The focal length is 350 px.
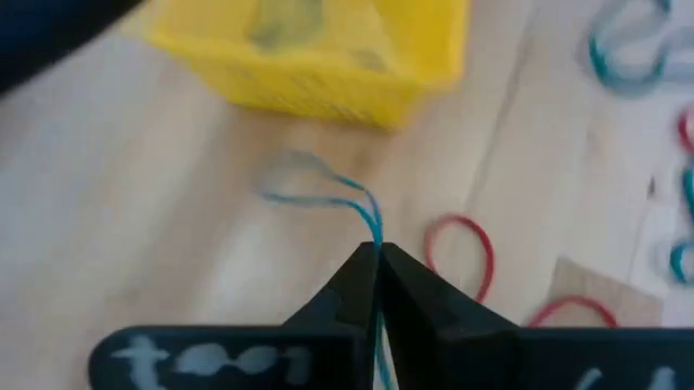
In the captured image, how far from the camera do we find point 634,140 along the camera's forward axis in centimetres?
17.4

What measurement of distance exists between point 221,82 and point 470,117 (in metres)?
0.120

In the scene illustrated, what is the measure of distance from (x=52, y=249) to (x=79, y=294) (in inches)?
1.02

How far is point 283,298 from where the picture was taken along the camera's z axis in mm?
151

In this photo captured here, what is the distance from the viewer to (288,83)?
0.141m

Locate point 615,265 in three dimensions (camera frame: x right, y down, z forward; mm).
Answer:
(118, 30, 155)

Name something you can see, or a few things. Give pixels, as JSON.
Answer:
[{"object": "thin blue-green band", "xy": [324, 190]}]

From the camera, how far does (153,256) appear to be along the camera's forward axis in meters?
0.157

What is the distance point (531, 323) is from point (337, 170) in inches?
4.26

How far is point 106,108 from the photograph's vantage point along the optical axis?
0.181 m

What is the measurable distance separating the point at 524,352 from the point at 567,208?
15.1 cm

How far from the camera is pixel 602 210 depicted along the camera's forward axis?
0.163m

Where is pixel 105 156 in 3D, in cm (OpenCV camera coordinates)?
(-12.0, -2.1, 17.2)

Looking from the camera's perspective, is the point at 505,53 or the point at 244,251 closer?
the point at 244,251

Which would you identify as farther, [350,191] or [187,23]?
[350,191]

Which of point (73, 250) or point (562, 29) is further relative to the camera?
point (562, 29)

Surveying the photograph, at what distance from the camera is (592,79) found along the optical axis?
0.607 feet

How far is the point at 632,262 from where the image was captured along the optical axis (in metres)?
0.155
